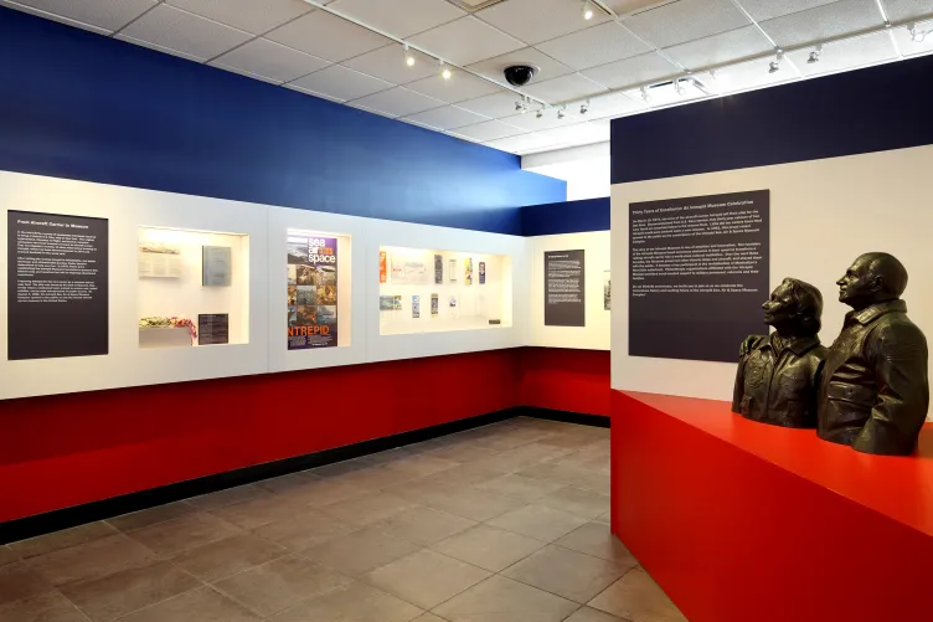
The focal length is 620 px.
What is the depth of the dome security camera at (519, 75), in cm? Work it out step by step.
Endpoints: (503, 71), (536, 71)
Real size ≈ 30.5 cm
Apparent size = 536 − 503 = 33 px
Depth = focal length × real size / apparent size = 620 × 30.5 / 33 = 573.0 cm
